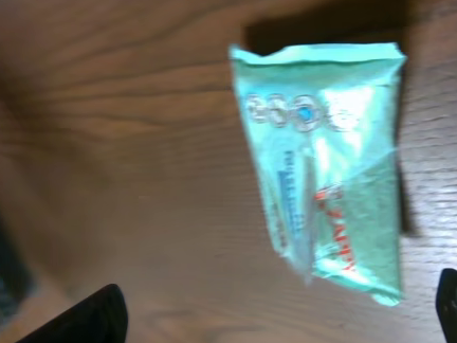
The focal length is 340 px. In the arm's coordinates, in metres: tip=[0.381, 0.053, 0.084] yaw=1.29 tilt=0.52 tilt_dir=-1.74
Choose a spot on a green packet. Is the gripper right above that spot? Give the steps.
Green packet: at (317, 91)
Going straight down, the gripper lands at: (357, 189)
Offset right in the image ≈ -0.019 m
Offset up in the image ≈ 0.042 m
Image right, in the arm's axes = (cos(yaw), sin(yaw)) = (cos(1.29), sin(1.29)) = (0.277, 0.961)
Image up, in the arm's axes = (-sin(yaw), cos(yaw)) = (-0.961, 0.277)
Move = offset right * image right + offset up * image up = -0.019 * (0.277, 0.961) + 0.042 * (-0.961, 0.277) = (-0.046, -0.007) m
Goal = tip + move = (0.381, 0.053) + (-0.046, -0.007) = (0.335, 0.046) m
Length of the move = sqrt((-0.046)^2 + (-0.007)^2) = 0.047 m
Lined up (within 0.02 m)? 0.047 >= 0.02, so no
